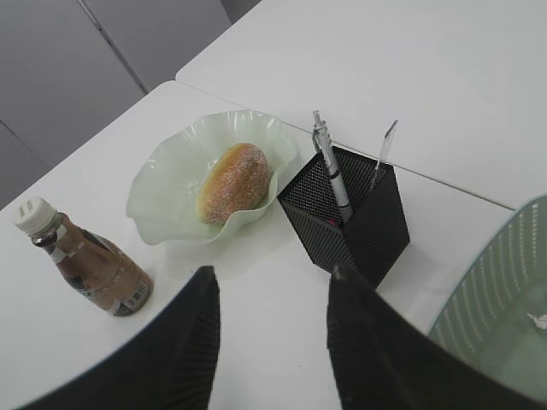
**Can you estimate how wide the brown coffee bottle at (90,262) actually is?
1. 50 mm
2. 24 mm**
1

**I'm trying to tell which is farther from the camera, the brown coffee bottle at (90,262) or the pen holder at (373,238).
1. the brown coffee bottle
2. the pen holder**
1

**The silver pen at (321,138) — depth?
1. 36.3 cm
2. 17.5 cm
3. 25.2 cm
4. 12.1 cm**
1

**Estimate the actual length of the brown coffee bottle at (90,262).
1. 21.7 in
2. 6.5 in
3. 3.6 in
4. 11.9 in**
2

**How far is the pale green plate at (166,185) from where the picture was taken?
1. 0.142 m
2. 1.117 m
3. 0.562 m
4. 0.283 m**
3

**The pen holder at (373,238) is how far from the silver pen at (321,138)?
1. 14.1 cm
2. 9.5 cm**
2

